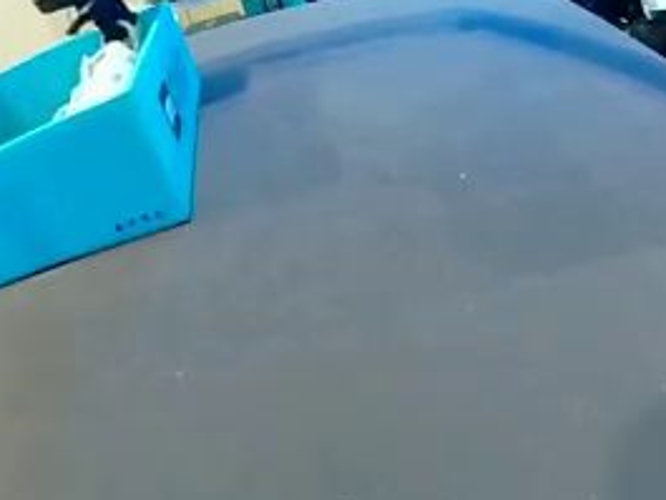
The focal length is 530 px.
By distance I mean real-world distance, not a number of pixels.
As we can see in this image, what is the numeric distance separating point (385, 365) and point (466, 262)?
0.345ft

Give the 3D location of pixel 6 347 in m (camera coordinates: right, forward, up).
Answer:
(-0.289, 0.402, -0.076)

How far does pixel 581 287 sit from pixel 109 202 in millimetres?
389

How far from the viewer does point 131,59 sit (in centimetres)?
56.6

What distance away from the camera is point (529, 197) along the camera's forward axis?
1.384 ft

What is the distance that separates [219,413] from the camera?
1.033 ft

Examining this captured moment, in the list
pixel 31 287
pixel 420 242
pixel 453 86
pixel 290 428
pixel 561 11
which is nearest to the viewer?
pixel 290 428

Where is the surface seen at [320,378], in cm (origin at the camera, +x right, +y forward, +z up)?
(-0.7, 32.2, -7.9)

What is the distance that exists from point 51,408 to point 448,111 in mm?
470

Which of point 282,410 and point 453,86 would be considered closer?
point 282,410

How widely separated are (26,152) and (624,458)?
0.48 meters

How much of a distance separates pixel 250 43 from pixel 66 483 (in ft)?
2.46

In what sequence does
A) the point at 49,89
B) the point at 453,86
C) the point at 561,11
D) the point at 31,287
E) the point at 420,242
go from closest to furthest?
the point at 420,242 < the point at 31,287 < the point at 453,86 < the point at 49,89 < the point at 561,11

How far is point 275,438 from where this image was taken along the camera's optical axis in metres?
0.29

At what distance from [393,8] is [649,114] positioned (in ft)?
1.65

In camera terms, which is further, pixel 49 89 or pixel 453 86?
pixel 49 89

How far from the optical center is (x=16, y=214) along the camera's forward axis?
0.43 m

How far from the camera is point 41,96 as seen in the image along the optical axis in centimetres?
70.1

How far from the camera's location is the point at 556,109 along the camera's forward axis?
52.7 centimetres

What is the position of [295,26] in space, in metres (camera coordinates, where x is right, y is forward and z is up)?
(-0.055, 0.876, 0.396)

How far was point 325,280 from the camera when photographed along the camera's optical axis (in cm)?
38.7

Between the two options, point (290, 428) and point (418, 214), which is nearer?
point (290, 428)

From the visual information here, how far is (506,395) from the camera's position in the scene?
291 millimetres
